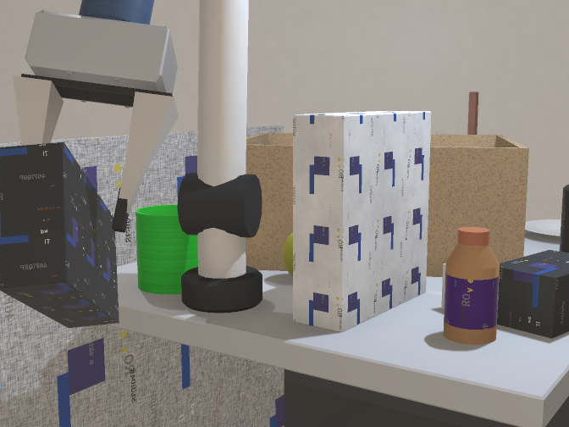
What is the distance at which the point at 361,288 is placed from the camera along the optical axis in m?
0.78

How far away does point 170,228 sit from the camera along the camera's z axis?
88.5cm

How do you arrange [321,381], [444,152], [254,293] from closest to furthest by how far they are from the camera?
1. [254,293]
2. [444,152]
3. [321,381]

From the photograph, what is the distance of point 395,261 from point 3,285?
495 mm

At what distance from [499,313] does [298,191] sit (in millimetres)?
245

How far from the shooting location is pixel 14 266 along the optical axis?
1.418 feet

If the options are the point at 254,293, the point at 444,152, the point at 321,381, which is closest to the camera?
the point at 254,293

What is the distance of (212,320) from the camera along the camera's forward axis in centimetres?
79.5

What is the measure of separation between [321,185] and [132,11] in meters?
0.27

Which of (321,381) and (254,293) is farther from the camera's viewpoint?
(321,381)

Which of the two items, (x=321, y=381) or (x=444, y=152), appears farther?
(x=321, y=381)

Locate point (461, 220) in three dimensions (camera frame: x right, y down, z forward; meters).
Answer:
(0.229, 0.009, 0.962)

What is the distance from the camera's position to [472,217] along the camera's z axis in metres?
0.96

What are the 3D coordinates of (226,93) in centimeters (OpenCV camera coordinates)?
(-6.3, -13.0, 81.0)

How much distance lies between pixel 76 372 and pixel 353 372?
2.252 feet

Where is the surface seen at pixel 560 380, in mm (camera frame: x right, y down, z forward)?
(234, 142, 632)

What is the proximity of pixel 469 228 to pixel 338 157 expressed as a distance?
147mm

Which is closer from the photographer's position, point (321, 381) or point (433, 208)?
point (433, 208)

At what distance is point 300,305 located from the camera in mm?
781

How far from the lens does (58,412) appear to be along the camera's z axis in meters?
1.21

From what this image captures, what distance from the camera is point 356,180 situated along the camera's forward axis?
2.454 feet

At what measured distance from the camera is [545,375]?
63.8 cm

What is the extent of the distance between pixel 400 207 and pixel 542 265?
16.1 cm
